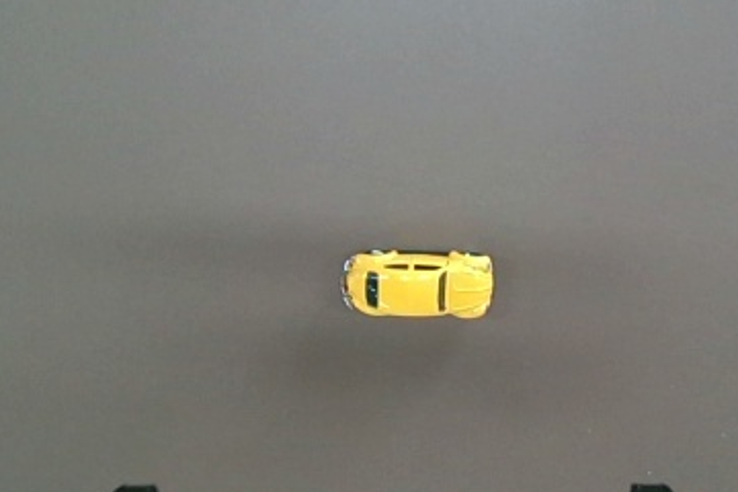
Looking at the picture, what's the actual width of the car at (x=419, y=285)? Answer in centimetres. No need to be exact. Leave out the unit.
5
what depth is the car at (x=419, y=285) at
Answer in centimetres. No need to be exact. Leave out the unit.
56
length the car at (x=419, y=285) please
Answer in centimetres. No need to be exact. Leave out the unit.
11
